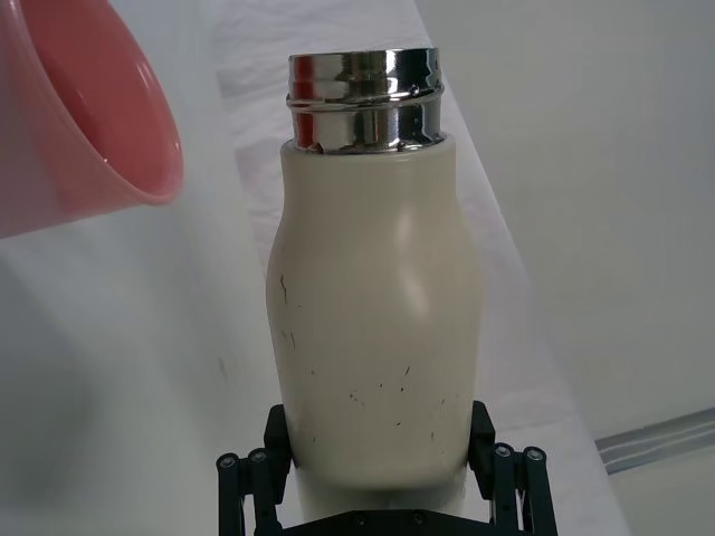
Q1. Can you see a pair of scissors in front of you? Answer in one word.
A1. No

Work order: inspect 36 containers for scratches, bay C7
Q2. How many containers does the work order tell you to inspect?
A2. 36 containers

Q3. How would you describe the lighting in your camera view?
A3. The lighting is soft and rather dim, with gentle highlights on shiny surfaces.

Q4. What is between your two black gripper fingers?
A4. A cream-coloured bottle

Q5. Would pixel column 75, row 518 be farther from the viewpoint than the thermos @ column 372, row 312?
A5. yes

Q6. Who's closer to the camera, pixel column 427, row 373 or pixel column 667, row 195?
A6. pixel column 427, row 373

